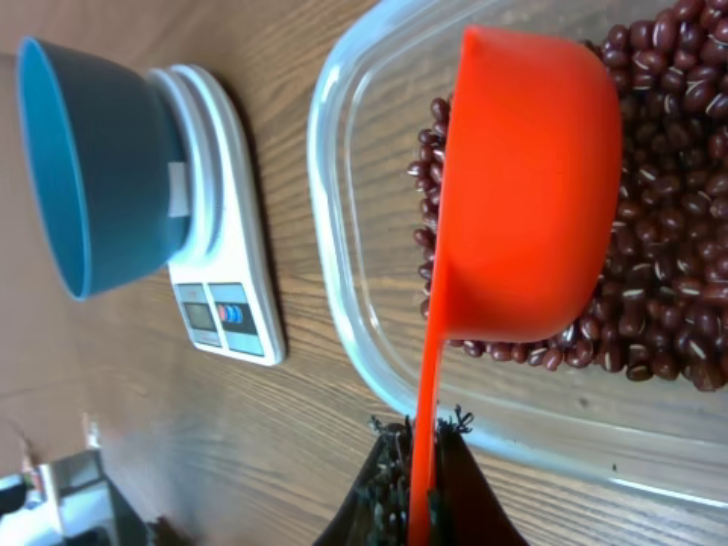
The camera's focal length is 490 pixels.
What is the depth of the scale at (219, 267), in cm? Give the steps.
Physical size ≈ 21.3 cm
Edges: (180, 66), (236, 358)
Size in pixels = √((236 − 180)² + (358 − 66)²) = 297 px
Depth = focal length × physical size ÷ size in pixels = 490 × 21.3 ÷ 297 = 35.1 cm
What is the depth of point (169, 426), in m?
0.60
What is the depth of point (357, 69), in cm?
14.1
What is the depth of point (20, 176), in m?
0.89
